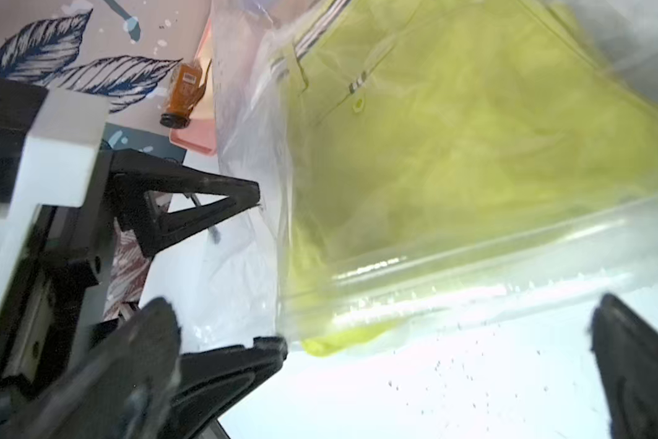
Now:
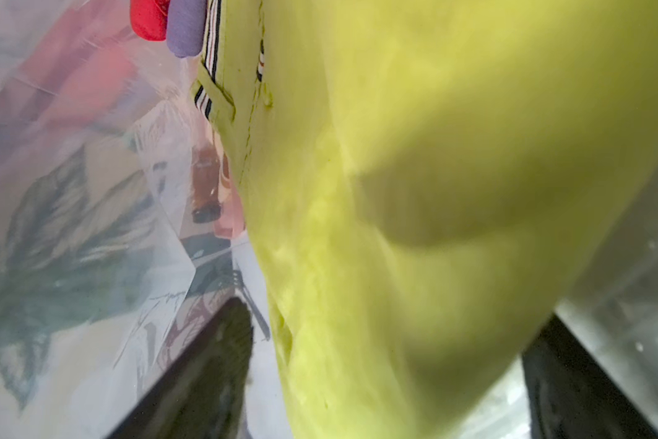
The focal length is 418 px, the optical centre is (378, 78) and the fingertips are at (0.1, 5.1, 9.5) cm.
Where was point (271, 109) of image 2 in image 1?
[359, 117]
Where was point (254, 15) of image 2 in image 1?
[363, 54]
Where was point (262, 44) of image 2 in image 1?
[365, 76]
